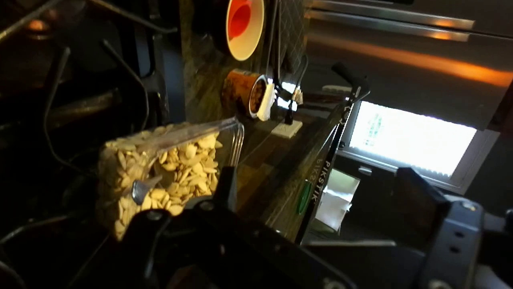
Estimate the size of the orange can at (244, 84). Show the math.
Real span ≈ 6.8 cm
Opposite edges: (238, 106), (248, 71)
Apparent span = √((248 - 238)² + (106 - 71)²) = 36 px
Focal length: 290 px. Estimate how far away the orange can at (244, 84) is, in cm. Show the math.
Depth = focal length × real span / apparent span = 290 × 6.8 / 36 = 54.8 cm
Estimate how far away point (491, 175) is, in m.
2.364
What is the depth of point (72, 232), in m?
0.331
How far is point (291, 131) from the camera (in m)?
0.886
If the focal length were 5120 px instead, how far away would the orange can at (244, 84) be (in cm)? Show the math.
Depth = focal length × real span / apparent span = 5120 × 6.8 / 36 = 967.1 cm
